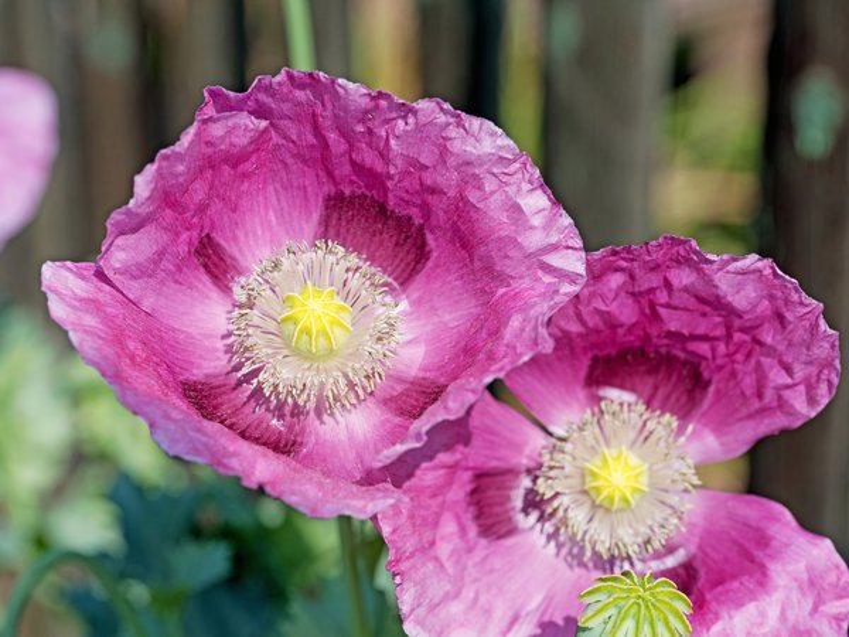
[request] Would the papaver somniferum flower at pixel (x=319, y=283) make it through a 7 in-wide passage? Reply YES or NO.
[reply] YES
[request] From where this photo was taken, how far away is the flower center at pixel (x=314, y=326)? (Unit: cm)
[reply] 40.2 cm
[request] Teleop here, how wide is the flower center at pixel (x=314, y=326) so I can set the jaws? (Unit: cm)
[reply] 3.3 cm
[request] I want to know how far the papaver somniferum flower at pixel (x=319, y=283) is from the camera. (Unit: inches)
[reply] 16.1 in
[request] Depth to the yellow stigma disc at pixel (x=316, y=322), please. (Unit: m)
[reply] 0.404 m
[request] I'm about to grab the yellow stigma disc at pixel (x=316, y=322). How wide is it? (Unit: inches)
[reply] 0.5 in
